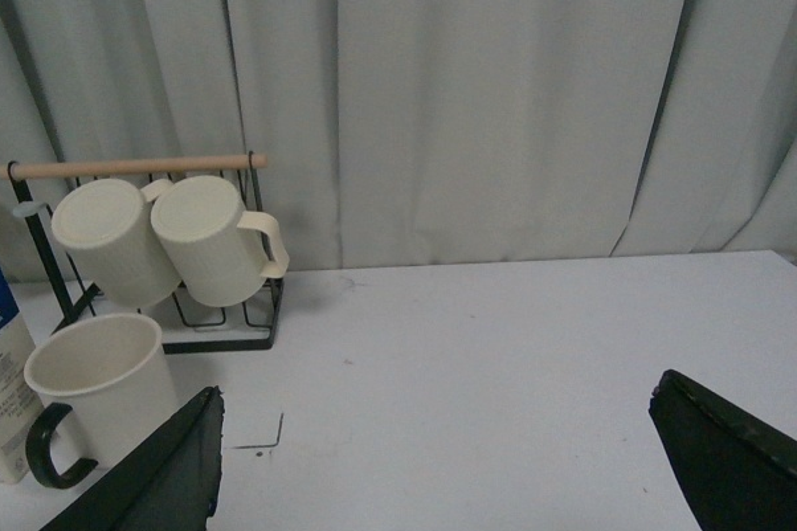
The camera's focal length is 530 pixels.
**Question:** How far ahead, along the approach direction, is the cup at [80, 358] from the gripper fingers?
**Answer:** 250 millimeters

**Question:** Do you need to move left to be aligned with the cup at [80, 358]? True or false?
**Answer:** true

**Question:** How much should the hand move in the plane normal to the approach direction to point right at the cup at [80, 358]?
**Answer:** 243 millimeters left, 199 millimeters down

